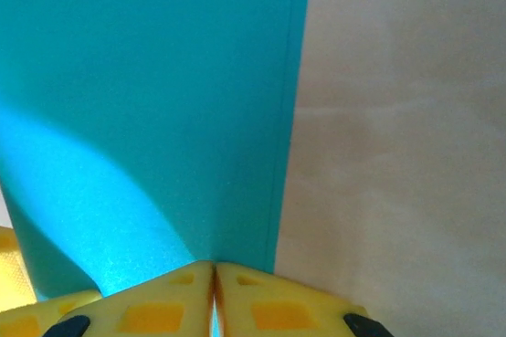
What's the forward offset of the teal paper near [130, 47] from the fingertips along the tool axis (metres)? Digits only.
0.013

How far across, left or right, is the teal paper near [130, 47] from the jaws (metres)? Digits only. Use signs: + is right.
-0.021

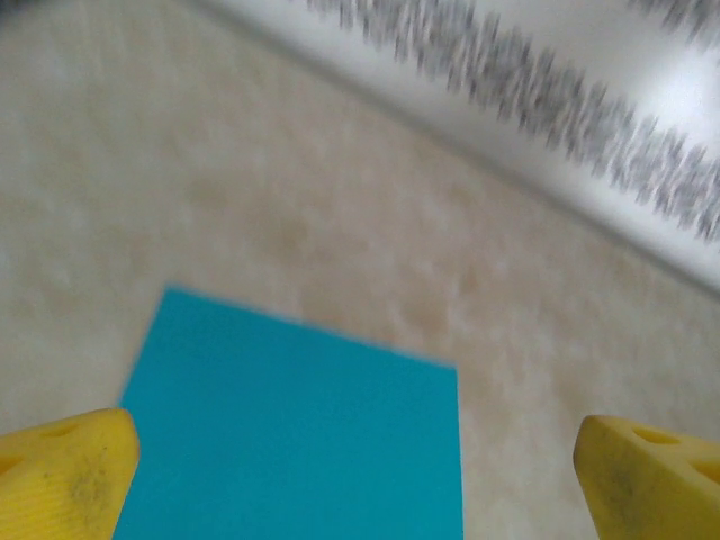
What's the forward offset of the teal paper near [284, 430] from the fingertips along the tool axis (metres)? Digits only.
0.108

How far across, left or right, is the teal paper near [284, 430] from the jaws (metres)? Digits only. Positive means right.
-0.039

